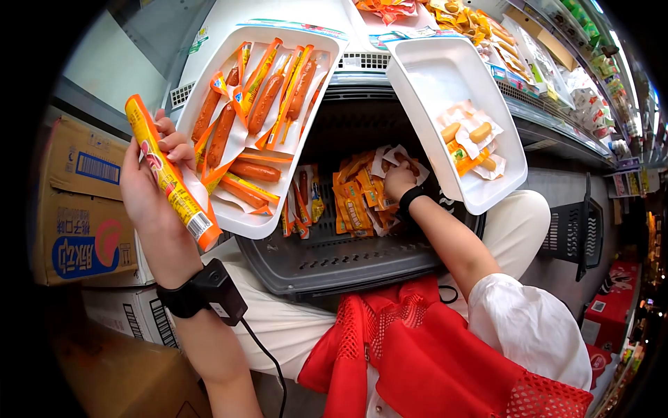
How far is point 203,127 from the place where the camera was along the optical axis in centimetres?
24.4

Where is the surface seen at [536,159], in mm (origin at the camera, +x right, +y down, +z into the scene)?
(1240, -442, 1010)

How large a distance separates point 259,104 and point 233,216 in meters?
0.18

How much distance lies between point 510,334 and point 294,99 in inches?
15.11

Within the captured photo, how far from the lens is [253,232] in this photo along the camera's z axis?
259 millimetres

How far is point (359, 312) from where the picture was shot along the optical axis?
0.33 metres

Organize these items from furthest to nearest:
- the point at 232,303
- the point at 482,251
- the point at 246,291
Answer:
the point at 246,291, the point at 482,251, the point at 232,303

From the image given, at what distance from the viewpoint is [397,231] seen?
677 mm

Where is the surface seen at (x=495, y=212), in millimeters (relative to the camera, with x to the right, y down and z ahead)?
(293, -23, 375)

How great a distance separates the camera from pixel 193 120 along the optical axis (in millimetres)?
241

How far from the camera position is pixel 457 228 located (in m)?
0.32

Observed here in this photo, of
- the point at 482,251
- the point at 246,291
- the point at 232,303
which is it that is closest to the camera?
the point at 232,303

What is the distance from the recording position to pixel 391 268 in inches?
14.63

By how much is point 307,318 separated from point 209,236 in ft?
0.88

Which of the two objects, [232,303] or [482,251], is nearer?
[232,303]

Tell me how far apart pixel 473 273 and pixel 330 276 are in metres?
0.23

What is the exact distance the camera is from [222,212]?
0.975 feet

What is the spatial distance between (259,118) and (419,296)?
400 mm

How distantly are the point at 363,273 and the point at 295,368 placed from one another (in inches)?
8.20

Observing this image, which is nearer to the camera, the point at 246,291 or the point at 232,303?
the point at 232,303

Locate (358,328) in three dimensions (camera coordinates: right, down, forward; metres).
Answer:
(0.007, 0.160, 0.301)

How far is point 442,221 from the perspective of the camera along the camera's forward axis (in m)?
0.34
